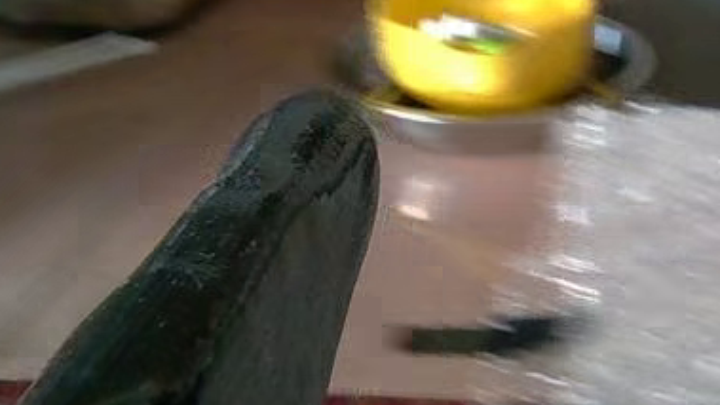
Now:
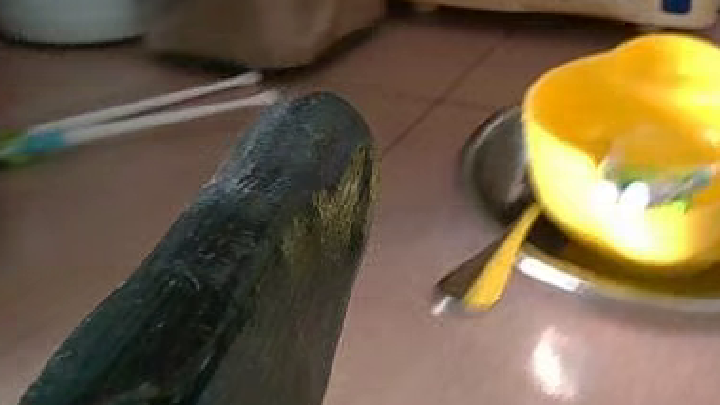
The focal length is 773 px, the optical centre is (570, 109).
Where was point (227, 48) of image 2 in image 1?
[89, 12]
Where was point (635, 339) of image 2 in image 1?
[477, 161]
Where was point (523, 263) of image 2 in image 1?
[388, 115]
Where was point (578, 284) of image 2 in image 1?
[431, 123]
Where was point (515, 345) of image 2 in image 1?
[390, 177]
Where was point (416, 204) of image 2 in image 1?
hidden
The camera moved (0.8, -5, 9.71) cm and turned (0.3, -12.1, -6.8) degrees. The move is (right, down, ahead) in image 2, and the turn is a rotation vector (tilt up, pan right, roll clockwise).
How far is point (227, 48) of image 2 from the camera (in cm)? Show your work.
Same point in image 1: (89, 12)
Lens distortion: small
Without the rotation = (89, 12) rotated by (-0.3, 12.1, 6.8) degrees = (304, -16)
Shift in x = 304 − 227 = 77 px
Pixels from centre = 304 − 570 = -266 px
Depth = (focal length × move right − pixels from centre × move ahead) ÷ shift = (773 × 0.8 − (-266) × 9.71) ÷ 77 = (618.4 − (-2582.86)) ÷ 77 = 3201.26 ÷ 77 = 41.6 cm
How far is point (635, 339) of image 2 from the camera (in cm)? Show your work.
Same point in image 1: (477, 161)
Lens distortion: small
Without the rotation = (477, 161) rotated by (-0.3, 12.1, 6.8) degrees = (635, 163)
Shift in y = 163 − 339 = -176 px
Pixels from centre = 163 − 109 = 54 px
Depth = (focal length × move down − pixels from centre × move ahead) ÷ shift = (773 × (-5) − 54 × 9.71) ÷ (-176) = (-3865 − 524.34) ÷ (-176) = -4389.34 ÷ (-176) = 24.9 cm
